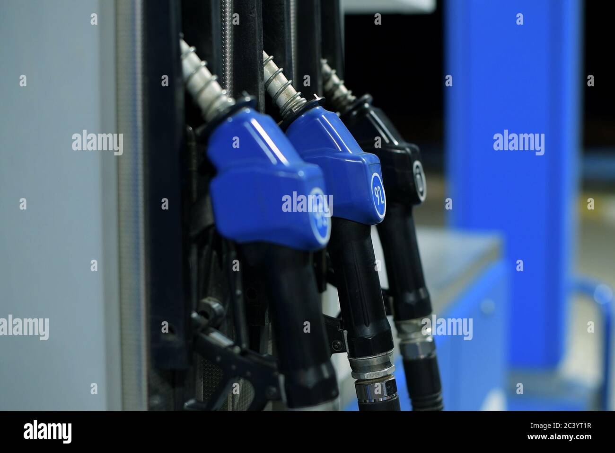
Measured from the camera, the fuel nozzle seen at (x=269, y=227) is 876 millimeters away.
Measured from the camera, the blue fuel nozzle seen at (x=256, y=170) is 876 millimeters away.
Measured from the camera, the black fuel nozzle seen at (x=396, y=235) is 1117 millimeters away.
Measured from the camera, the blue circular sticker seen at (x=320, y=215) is 890 millimeters away.
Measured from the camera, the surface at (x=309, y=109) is 1007 millimeters away.
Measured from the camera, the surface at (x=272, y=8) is 1087 millimeters away.
